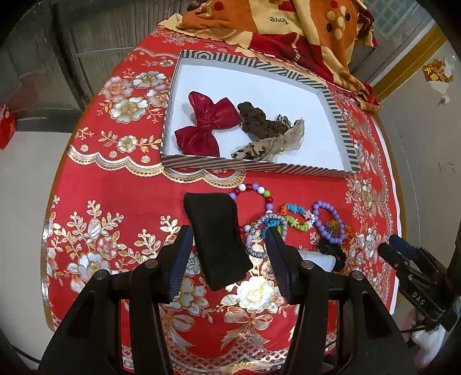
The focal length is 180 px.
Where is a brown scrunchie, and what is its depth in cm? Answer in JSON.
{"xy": [255, 121], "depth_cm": 24.3}
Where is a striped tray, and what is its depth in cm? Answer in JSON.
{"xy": [256, 166], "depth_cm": 22.0}
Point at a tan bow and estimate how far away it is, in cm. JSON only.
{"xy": [274, 144], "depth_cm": 22.2}
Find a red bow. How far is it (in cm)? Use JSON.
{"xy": [207, 125], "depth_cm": 22.1}
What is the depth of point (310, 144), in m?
0.287
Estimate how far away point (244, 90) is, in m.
0.284
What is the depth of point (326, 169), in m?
0.233
